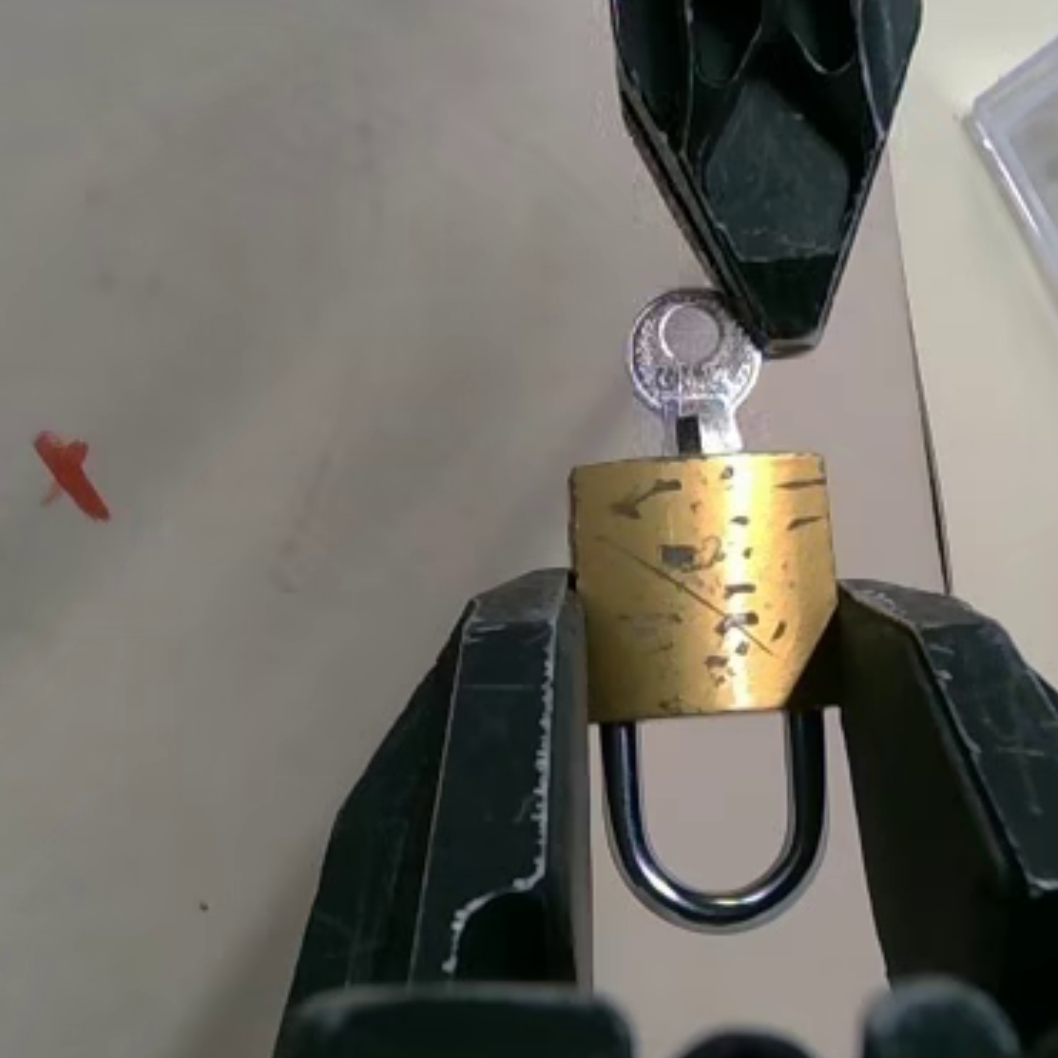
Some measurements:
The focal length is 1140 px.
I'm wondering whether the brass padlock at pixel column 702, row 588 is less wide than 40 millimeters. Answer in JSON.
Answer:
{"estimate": true}
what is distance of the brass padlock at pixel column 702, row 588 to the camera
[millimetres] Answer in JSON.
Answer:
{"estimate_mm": 101}
